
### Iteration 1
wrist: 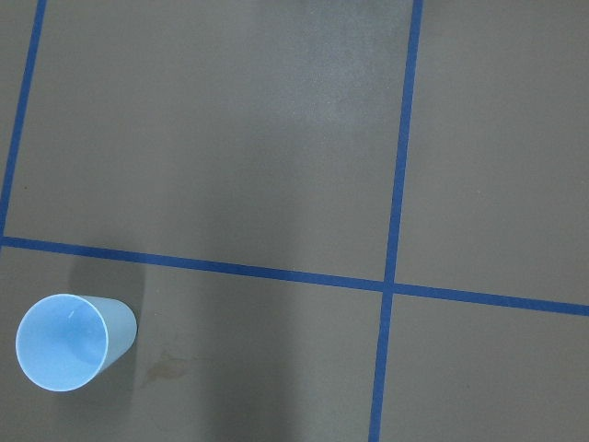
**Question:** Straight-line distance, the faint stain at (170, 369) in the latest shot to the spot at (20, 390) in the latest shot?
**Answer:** About 154 millimeters.

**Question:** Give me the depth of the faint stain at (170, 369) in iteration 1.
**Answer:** About 417 millimeters.


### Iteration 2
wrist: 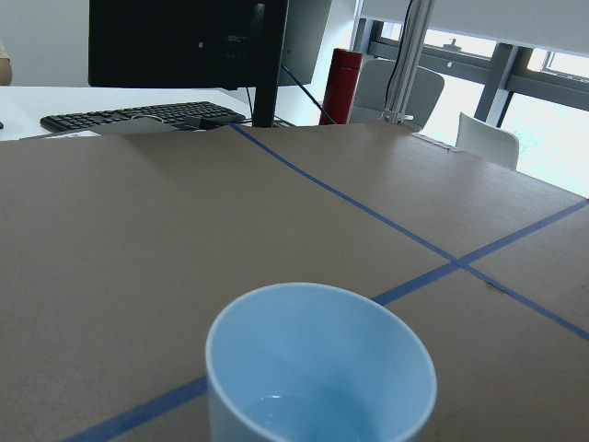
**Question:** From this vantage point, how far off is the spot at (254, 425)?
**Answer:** About 114 millimeters.

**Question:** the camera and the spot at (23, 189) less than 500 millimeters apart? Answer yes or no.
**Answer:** Yes.

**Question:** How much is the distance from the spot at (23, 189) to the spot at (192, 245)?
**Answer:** About 171 millimeters.

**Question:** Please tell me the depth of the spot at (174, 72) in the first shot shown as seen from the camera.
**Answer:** About 444 millimeters.

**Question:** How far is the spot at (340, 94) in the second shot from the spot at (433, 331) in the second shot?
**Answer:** About 674 millimeters.

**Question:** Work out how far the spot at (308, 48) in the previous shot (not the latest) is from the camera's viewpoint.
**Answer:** About 439 millimeters.

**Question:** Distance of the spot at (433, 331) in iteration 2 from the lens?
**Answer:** About 298 millimeters.

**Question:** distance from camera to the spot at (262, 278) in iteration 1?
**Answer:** About 421 millimeters.

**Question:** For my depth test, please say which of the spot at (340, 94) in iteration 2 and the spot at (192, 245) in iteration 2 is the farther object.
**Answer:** The spot at (340, 94) in iteration 2.

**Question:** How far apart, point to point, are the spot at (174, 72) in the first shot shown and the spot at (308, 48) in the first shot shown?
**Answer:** About 142 millimeters.

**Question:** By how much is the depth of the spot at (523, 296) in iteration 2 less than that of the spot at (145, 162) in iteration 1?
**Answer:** 73 millimeters.

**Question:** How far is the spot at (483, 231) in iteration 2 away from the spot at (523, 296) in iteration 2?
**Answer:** About 123 millimeters.

